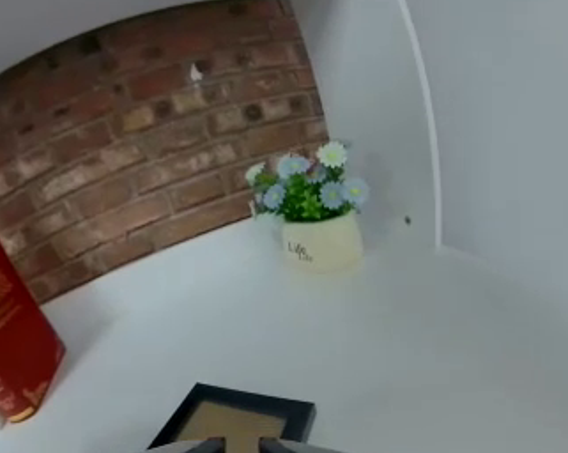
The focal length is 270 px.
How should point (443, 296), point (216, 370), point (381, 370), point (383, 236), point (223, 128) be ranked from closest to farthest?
point (381, 370)
point (216, 370)
point (443, 296)
point (383, 236)
point (223, 128)

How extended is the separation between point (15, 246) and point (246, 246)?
0.474 meters

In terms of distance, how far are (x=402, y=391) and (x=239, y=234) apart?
1.281 feet

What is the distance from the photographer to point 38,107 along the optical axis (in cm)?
38.5

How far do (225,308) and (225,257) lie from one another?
15.9 cm

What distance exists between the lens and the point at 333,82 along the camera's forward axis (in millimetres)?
509

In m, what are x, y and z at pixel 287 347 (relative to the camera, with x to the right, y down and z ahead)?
(0.006, 0.118, 0.247)

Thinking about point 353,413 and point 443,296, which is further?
point 443,296

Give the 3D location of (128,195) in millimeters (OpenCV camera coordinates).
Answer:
(-295, -75, 478)

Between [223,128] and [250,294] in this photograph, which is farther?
[223,128]

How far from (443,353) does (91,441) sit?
1.102 ft

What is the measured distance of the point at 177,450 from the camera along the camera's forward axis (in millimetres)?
70

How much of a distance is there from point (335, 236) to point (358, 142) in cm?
21.3

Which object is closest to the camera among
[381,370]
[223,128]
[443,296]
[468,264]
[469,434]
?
[469,434]

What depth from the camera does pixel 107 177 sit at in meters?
0.458

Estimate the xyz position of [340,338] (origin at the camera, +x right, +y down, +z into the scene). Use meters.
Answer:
(0.059, 0.106, 0.247)

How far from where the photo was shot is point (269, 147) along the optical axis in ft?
1.943

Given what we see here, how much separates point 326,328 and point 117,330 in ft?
1.076

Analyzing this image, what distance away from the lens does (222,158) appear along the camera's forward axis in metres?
0.552

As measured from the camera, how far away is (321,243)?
39.1 cm

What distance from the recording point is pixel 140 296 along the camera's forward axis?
42.9 cm

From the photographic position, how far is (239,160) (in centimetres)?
56.8

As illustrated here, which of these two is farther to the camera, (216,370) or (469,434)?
(216,370)
